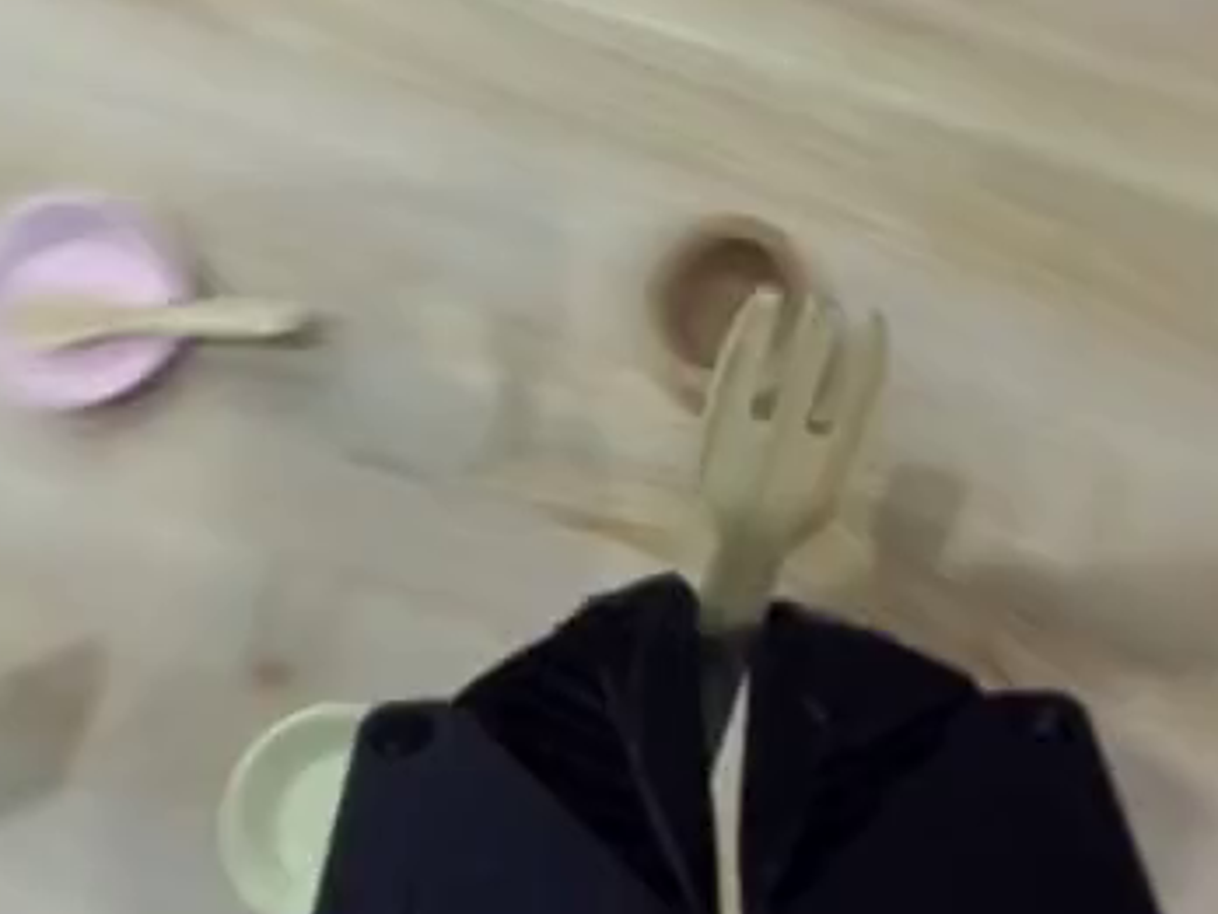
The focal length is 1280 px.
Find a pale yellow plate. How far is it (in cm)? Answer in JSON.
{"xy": [285, 793], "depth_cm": 44.2}
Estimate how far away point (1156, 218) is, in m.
0.46
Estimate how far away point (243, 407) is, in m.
0.46
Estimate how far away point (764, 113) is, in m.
0.46
